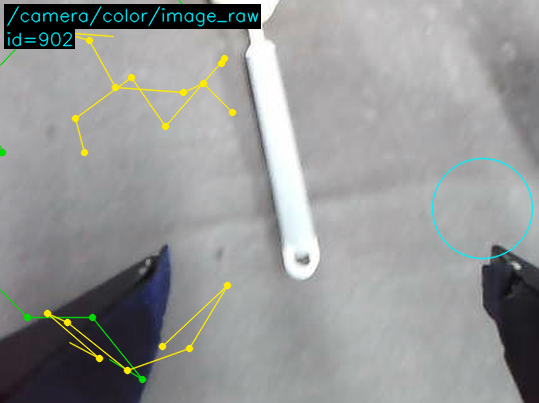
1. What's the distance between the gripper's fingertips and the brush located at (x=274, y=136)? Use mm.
241
